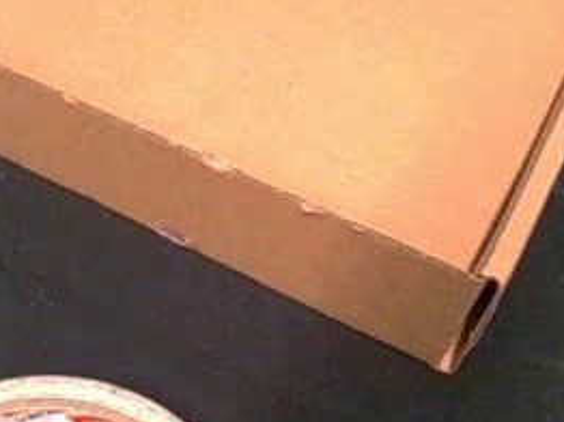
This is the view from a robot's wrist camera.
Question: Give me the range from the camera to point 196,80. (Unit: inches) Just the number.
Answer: 10.8

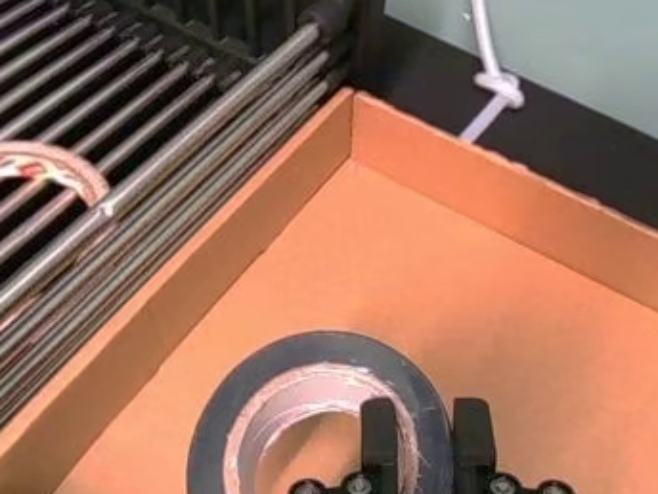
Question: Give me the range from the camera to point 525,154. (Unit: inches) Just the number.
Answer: 13.8

